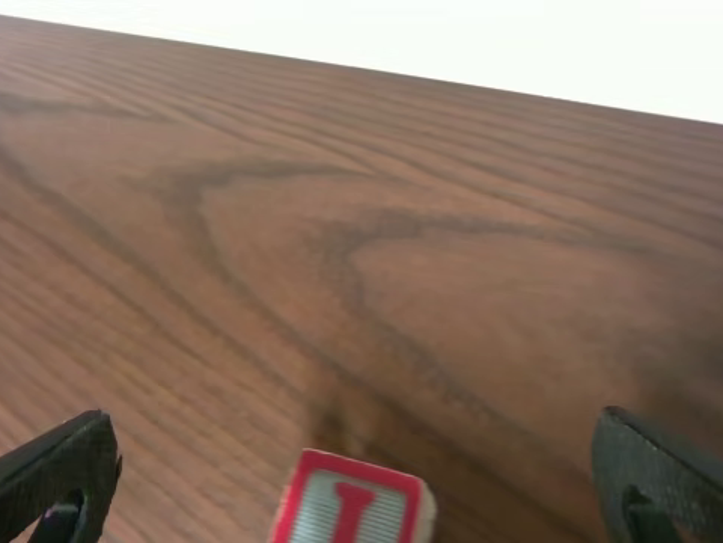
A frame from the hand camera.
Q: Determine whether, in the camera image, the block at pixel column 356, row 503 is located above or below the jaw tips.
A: Below
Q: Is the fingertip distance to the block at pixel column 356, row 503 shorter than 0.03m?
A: Yes
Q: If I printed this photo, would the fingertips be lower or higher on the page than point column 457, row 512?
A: Higher
